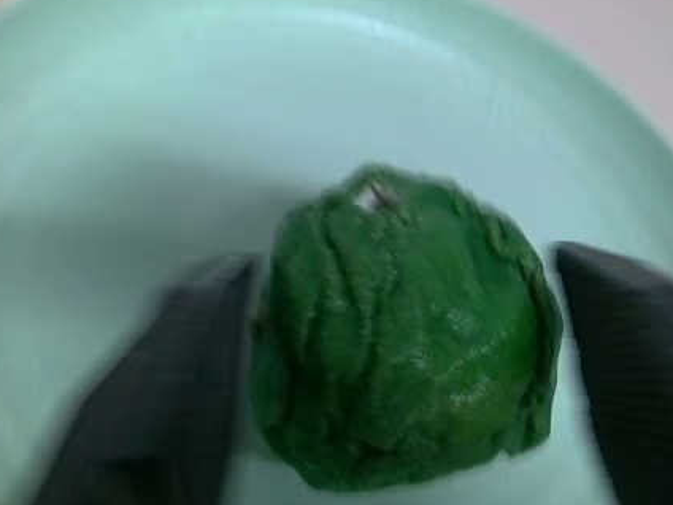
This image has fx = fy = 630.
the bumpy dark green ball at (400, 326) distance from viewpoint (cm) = 8.9
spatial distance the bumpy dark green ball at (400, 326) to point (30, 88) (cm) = 12.2
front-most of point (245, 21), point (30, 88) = point (30, 88)
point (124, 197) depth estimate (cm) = 15.2
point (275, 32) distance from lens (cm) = 19.3
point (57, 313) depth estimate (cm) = 13.0
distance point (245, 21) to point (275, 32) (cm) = 1.0
